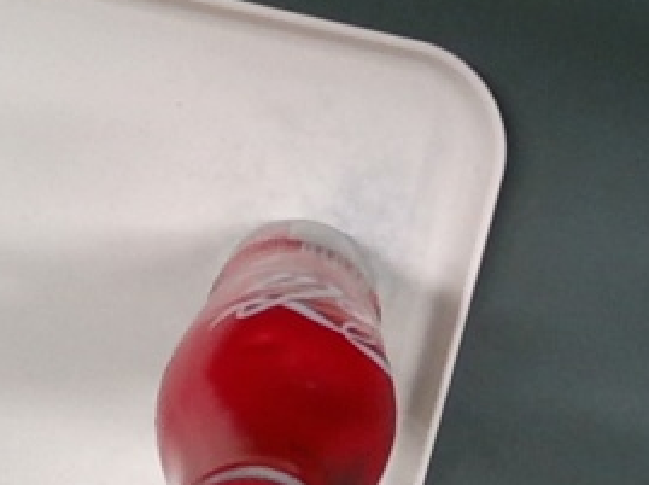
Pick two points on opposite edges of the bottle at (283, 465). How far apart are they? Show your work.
Actual size ≈ 4.4 cm
Endpoints: (164, 457), (383, 472)
Apparent size = √((383 - 164)² + (472 - 457)²) = 220 px
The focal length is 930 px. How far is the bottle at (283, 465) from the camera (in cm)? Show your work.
Depth = focal length × actual size / apparent size = 930 × 4.4 / 220 = 18.6 cm
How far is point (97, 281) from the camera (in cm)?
30.8
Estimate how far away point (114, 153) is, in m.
0.302
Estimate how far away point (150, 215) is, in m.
0.305
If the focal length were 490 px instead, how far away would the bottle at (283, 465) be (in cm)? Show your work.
Depth = focal length × actual size / apparent size = 490 × 4.4 / 220 = 9.8 cm
